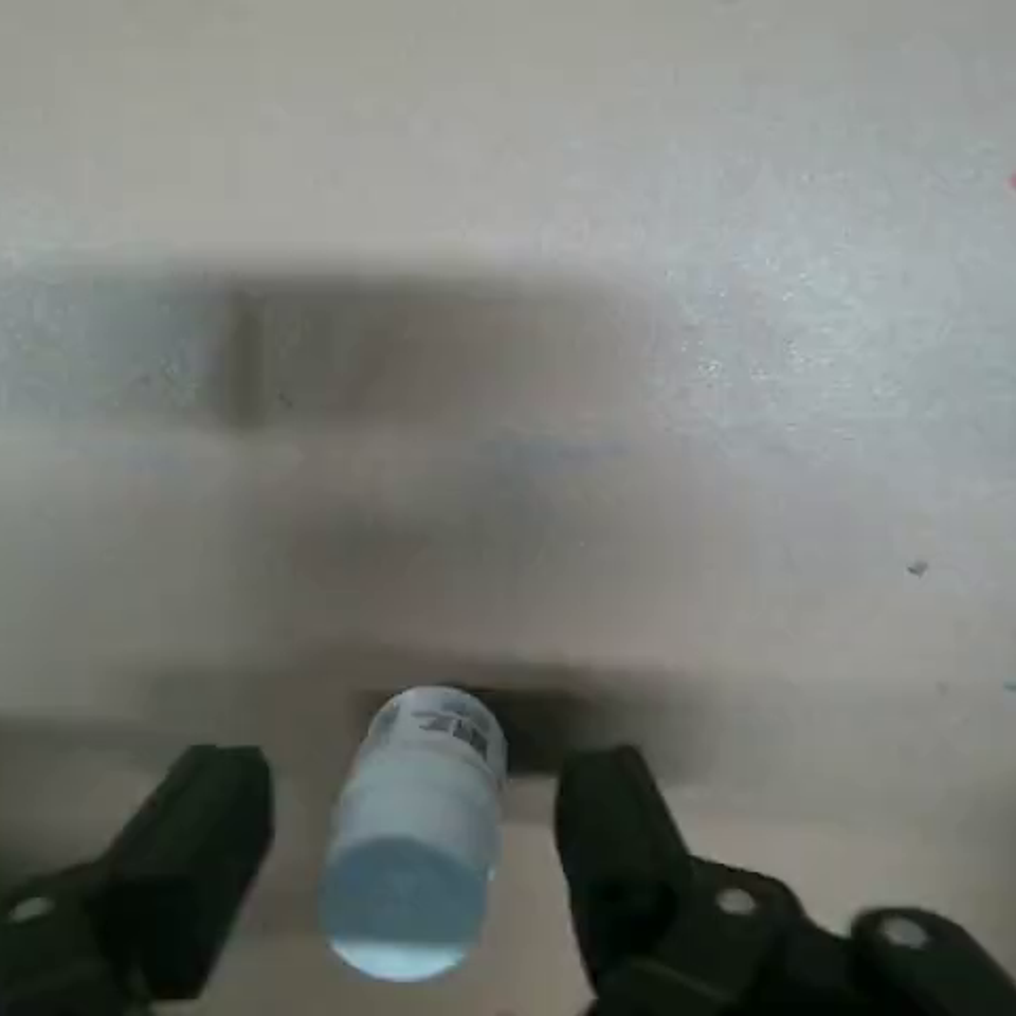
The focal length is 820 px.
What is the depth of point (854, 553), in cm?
17.5
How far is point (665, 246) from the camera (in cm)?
16.5
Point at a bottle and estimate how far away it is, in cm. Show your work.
Location: (411, 858)
Endpoints: (334, 817), (496, 850)
Span in pixels = √((496 - 334)² + (850 - 817)²) = 165 px
Actual span ≈ 2.9 cm
Distance = focal length · actual span / span in pixels = 820 · 2.9 / 165 = 14.4 cm
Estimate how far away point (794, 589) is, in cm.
17.8
